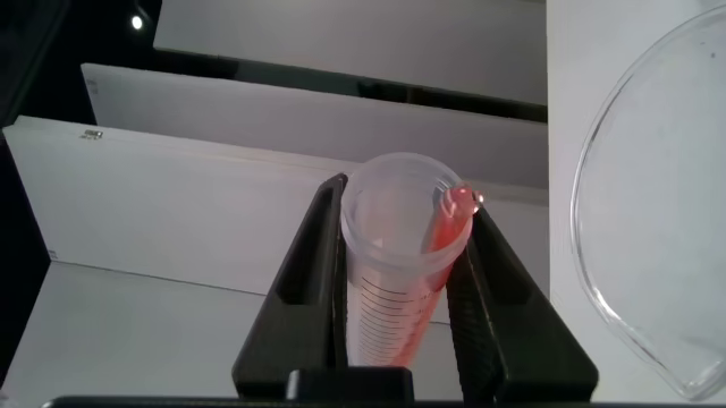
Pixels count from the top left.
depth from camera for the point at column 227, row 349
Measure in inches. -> Close to 40.5 in.
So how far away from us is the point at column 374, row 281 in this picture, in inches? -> It's roughly 3.8 in from the lens.
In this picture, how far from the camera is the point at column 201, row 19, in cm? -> It's about 142.0 cm away.
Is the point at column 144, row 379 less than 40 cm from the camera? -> No.
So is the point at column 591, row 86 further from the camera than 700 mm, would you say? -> No.
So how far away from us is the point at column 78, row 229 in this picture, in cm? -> Its depth is about 104.2 cm.
